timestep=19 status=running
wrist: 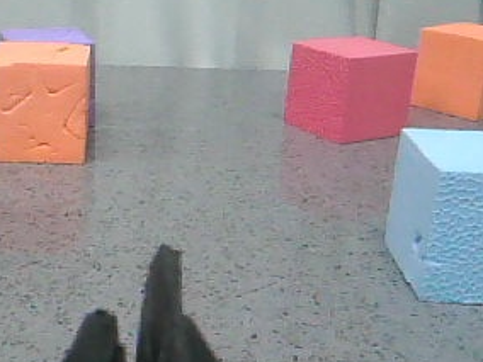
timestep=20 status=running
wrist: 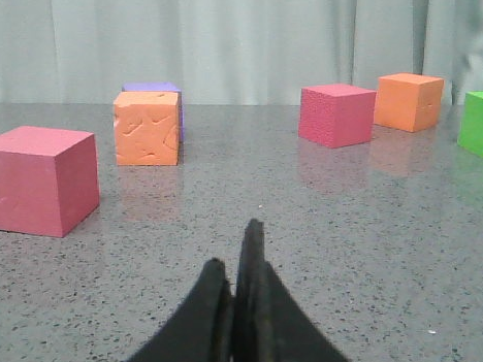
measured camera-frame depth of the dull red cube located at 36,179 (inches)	13.6
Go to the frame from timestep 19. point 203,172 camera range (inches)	19.9
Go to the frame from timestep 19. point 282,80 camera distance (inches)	29.7
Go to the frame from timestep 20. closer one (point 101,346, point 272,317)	point 272,317
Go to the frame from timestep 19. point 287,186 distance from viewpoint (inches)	19.4
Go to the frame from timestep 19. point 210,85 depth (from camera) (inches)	28.3
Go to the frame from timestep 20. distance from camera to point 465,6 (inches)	30.4
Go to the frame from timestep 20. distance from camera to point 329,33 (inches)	29.7
